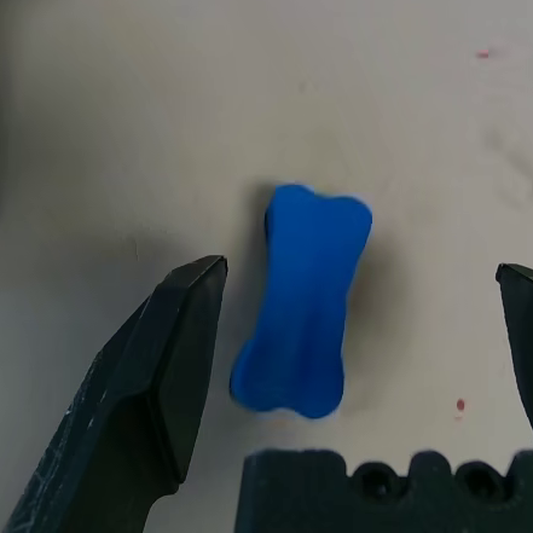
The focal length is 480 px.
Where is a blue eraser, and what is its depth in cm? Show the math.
Location: (289, 366)
Edge pixels: (282, 407), (327, 195)
Size in the image = sqrt((327 - 282)^2 + (407 - 195)^2) = 217 px
Real size: about 5.5 cm
Depth = focal length * real size / size in the image = 480 * 5.5 / 217 = 12.2 cm
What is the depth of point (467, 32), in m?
0.177
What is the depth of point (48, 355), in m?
0.124
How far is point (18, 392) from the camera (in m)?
0.120
